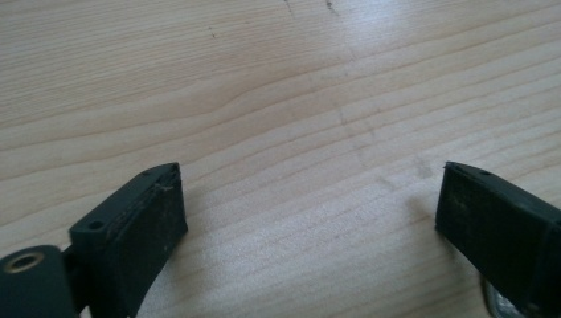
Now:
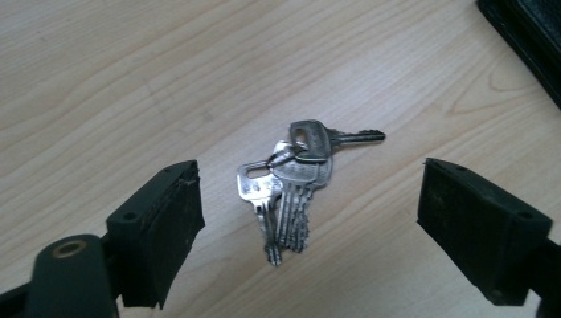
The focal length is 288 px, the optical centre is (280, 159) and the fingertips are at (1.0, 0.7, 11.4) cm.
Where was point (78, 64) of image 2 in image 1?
[250, 69]
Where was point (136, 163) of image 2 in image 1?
[316, 213]
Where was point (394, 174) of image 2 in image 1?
out of view
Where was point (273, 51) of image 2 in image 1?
[511, 104]
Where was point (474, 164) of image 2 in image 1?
out of view
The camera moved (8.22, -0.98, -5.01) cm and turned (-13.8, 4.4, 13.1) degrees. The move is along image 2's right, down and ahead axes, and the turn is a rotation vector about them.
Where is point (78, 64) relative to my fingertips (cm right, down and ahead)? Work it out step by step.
In image 1: (250, 69)
Lens distortion: small
Without the rotation = (250, 69) rotated by (13.8, -4.4, -13.1) degrees = (192, -3)
Disparity in x = 192 − 78 = 114 px
Pixels from centre = 192 − 280 = -88 px
Depth = (focal length × move right − pixels from centre × move ahead) / disparity = (288 × 8.22 − (-88) × (-5.01)) / 114 = (2367.36 − 440.88) / 114 = 1926.48 / 114 = 16.9 cm
Right of the camera = (x − centre x) × depth / focal length = (78 − 280) × 16.9 / 288 = -11.9 cm
Down from the camera = (y − centre y) × depth / focal length = (64 − 159) × 16.9 / 288 = -5.6 cm
Offset = (right, down, depth) − fingertips = (-11.9, -5.6, 16.9) − (1.0, 0.7, 11.4) = (-12.9, -6.3, 5.5) cm
Between the fingers? no
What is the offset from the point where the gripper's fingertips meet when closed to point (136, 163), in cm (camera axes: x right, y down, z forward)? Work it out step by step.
In image 1: (316, 213)
Lens distortion: small
Without the rotation = (316, 213) rotated by (13.8, -4.4, -13.1) degrees = (297, 137)
Disparity in x = 297 − 136 = 161 px
Pixels from centre = 297 − 280 = 17 px
Depth = (focal length × move right − pixels from centre × move ahead) / disparity = (288 × 8.22 − 17 × (-5.01)) / 161 = (2367.36 − (-85.17)) / 161 = 2452.53 / 161 = 15.2 cm
Right of the camera = (x − centre x) × depth / focal length = (136 − 280) × 15.2 / 288 = -7.6 cm
Down from the camera = (y − centre y) × depth / focal length = (163 − 159) × 15.2 / 288 = 0.2 cm
Offset = (right, down, depth) − fingertips = (-7.6, 0.2, 15.2) − (1.0, 0.7, 11.4) = (-8.6, -0.5, 3.8) cm
Between the fingers? no
